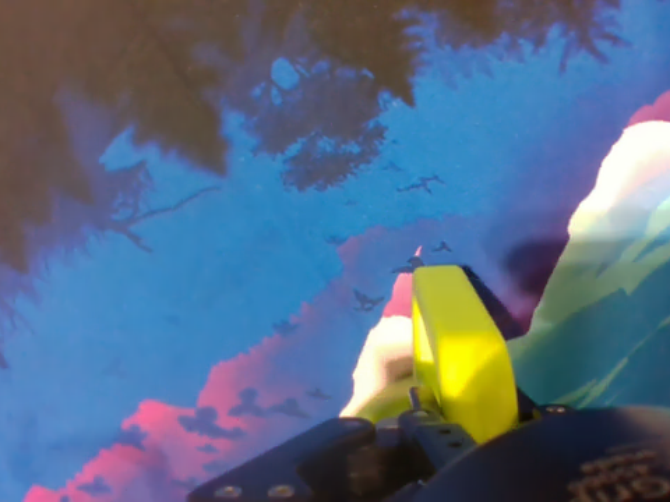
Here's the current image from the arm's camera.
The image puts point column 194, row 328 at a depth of 31.7 cm.
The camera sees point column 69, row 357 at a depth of 32.0 cm.
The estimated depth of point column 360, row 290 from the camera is 31.2 cm.
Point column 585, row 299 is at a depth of 30.7 cm.
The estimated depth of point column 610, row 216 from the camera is 30.4 cm.
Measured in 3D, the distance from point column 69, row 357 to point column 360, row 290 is 14.9 cm.
